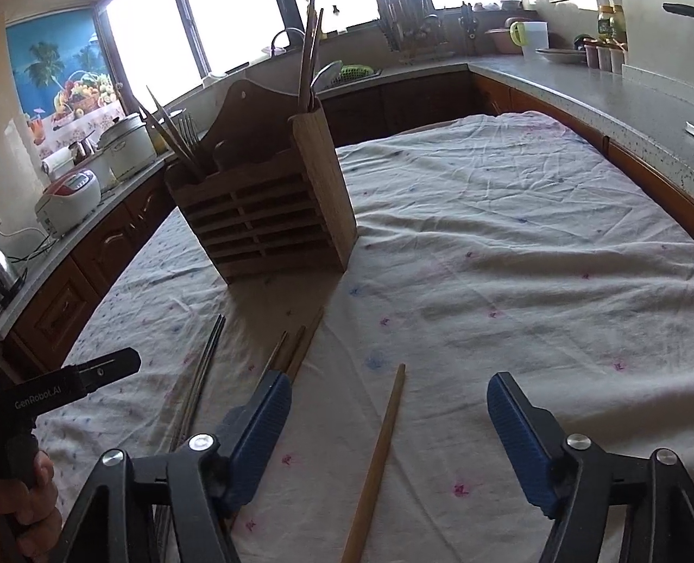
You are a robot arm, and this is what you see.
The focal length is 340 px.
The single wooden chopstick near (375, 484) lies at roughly 148mm from the camera.
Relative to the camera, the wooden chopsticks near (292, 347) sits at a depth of 240mm.
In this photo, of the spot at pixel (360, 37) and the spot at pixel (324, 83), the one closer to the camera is the spot at pixel (324, 83).
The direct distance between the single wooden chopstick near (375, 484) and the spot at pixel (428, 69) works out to 1306mm.
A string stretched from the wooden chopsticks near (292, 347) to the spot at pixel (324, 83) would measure 213mm.
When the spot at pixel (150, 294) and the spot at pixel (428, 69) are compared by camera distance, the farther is the spot at pixel (428, 69).
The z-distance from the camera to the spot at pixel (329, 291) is 279mm.
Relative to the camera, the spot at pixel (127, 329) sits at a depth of 348mm.
